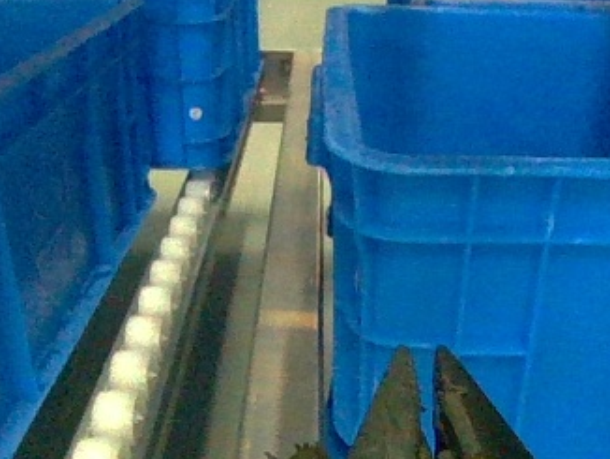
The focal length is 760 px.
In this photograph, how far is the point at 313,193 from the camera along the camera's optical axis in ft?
1.905

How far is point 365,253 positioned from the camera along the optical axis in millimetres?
268

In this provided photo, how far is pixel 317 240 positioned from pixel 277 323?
3.70 inches

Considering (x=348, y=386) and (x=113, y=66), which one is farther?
(x=113, y=66)

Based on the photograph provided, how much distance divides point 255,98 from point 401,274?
65.0 centimetres

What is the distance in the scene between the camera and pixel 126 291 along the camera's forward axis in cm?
55.9

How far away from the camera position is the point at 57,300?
431 mm

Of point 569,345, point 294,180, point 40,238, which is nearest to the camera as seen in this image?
point 569,345

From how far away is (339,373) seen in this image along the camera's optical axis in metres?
0.316

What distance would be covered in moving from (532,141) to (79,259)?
345 millimetres

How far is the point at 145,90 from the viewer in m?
0.632

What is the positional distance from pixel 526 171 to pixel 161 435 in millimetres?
272

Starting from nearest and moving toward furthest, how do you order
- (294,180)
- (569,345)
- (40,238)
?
(569,345) → (40,238) → (294,180)

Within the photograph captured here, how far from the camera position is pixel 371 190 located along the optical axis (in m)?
0.256

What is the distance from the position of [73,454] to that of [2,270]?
3.93 inches

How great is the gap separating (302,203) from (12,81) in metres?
0.264

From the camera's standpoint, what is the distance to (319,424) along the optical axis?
370mm

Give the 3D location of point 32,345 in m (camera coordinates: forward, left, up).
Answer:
(0.396, 0.138, -0.059)

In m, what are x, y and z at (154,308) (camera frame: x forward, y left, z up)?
(0.492, 0.095, -0.050)

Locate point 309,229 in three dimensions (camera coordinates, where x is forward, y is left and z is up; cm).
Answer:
(53.6, -0.4, 0.0)

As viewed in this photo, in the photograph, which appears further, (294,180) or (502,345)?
(294,180)

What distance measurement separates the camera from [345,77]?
34.5 cm
